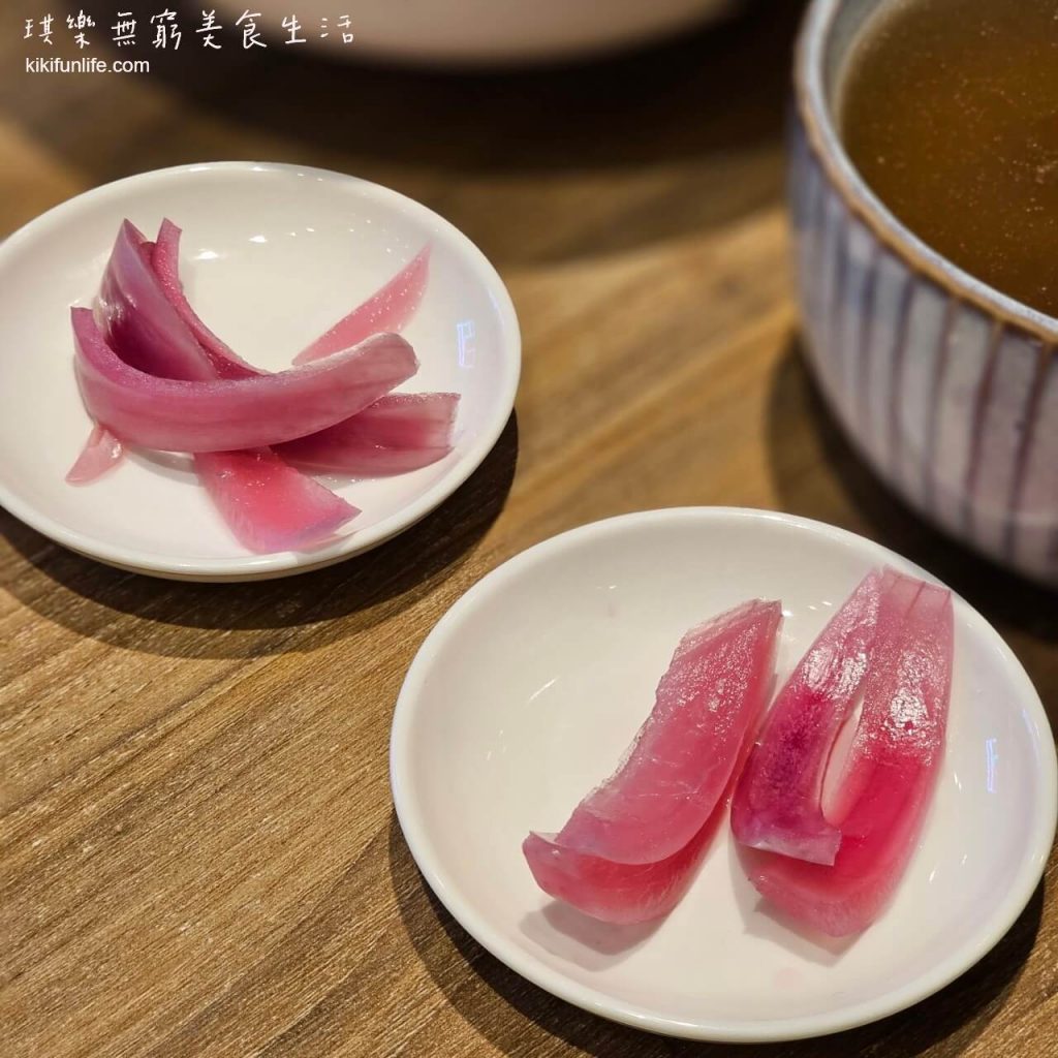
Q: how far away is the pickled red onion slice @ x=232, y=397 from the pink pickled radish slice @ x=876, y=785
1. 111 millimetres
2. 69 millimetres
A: 1
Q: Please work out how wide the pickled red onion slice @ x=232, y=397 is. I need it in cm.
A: 1.0 centimetres
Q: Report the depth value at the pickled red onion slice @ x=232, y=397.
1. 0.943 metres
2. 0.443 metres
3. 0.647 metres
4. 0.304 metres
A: 4
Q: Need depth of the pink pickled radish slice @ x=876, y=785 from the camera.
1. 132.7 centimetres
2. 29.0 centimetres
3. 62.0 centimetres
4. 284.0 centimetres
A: 2
